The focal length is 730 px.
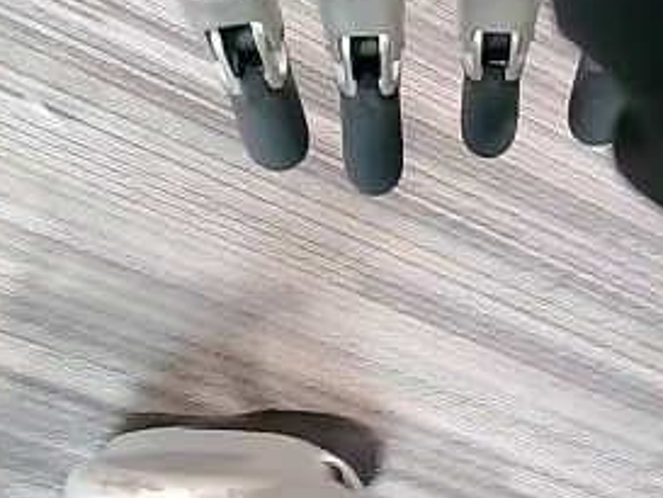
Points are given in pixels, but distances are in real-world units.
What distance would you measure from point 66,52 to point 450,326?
1.115 feet

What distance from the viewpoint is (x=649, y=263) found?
61.9 centimetres

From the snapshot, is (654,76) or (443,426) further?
(443,426)

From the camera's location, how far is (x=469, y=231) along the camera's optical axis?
1.928 ft

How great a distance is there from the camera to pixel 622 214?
0.619 metres

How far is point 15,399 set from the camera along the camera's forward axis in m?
0.511

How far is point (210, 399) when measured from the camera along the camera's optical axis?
0.533 meters

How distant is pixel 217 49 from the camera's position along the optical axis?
152 millimetres

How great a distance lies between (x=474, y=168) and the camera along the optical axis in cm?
59.5

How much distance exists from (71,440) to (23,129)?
0.694ft

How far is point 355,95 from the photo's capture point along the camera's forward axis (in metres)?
0.165

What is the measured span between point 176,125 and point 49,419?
0.219 metres

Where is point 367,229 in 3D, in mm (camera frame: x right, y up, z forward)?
(30, 15, 570)

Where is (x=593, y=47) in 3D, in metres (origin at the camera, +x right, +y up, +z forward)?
(0.022, 0.017, 0.059)

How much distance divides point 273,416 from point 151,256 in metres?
0.143

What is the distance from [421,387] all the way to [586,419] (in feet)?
0.490

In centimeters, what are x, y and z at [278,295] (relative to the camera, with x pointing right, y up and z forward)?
(-3.8, -3.4, 55.0)

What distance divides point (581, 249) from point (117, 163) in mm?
372

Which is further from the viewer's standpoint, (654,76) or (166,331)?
(166,331)

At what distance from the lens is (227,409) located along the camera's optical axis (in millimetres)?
535
